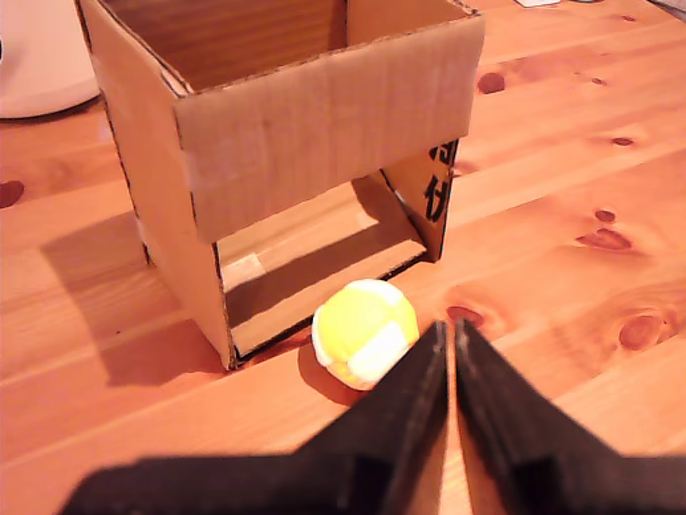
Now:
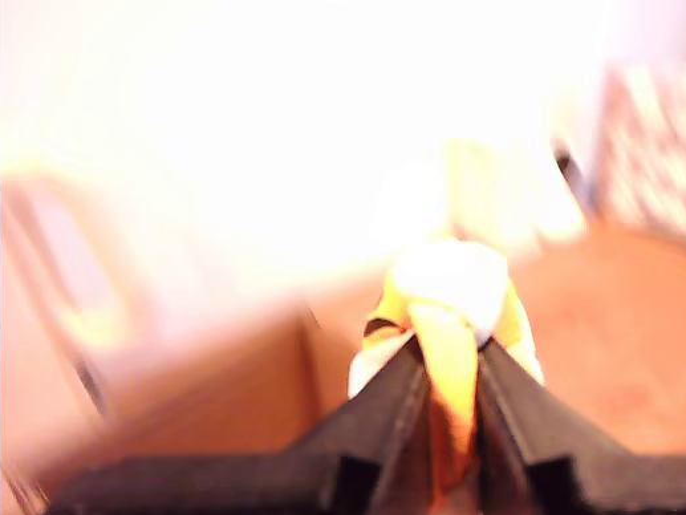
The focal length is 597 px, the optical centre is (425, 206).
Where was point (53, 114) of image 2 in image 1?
out of view
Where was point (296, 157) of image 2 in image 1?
out of view
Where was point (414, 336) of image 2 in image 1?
moved
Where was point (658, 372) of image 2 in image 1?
[640, 123]
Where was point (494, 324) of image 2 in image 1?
moved
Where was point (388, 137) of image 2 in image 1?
out of view
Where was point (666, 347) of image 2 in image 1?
[654, 106]
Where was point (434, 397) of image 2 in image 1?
moved
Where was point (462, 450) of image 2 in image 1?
moved
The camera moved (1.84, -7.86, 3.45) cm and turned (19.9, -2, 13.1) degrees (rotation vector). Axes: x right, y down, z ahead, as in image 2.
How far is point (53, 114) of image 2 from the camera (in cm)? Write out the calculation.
Match in image 1: out of view, so can't triangulate
Estimated depth: about 44.5 cm
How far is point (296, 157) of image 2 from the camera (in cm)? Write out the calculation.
Match in image 1: out of view, so can't triangulate
Estimated depth: about 56.9 cm
